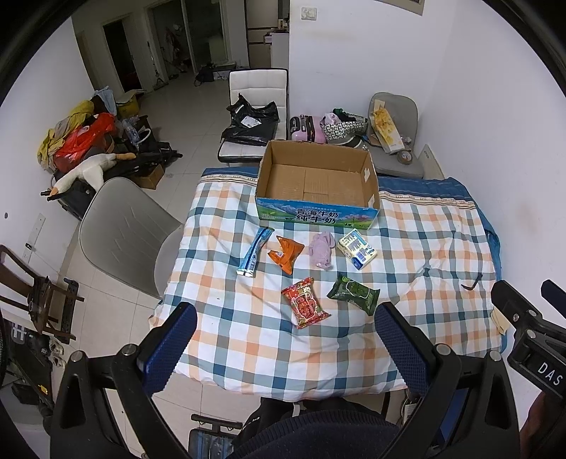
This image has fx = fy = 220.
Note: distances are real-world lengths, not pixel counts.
* **est. distance pixel (219, 417) to pixel (165, 132):** 293.2cm
* **red packet in frame:** yes
* **open cardboard box position in the image:** (316, 214)
